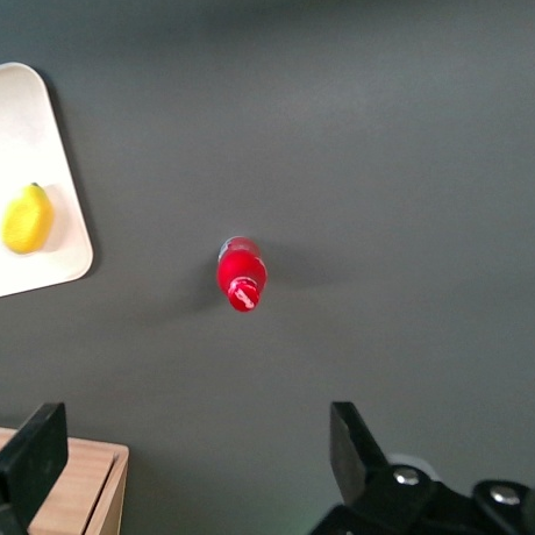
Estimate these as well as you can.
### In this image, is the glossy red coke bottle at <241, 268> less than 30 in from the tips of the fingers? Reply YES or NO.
YES

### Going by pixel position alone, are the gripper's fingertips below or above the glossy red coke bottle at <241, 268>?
below

